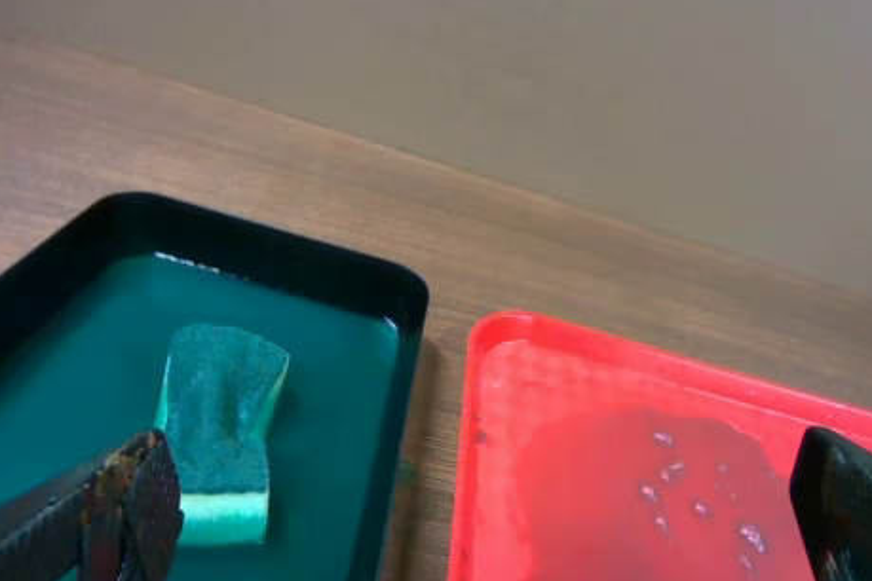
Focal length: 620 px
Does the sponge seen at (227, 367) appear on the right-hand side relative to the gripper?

nope

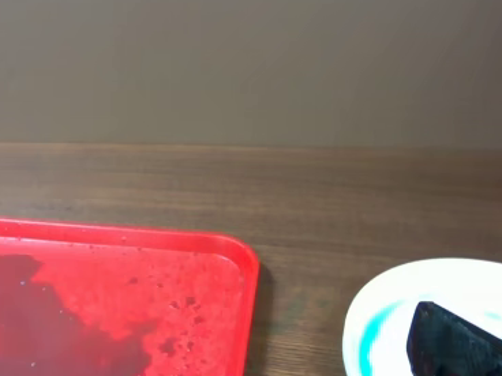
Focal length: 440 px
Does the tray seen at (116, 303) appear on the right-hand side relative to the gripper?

nope

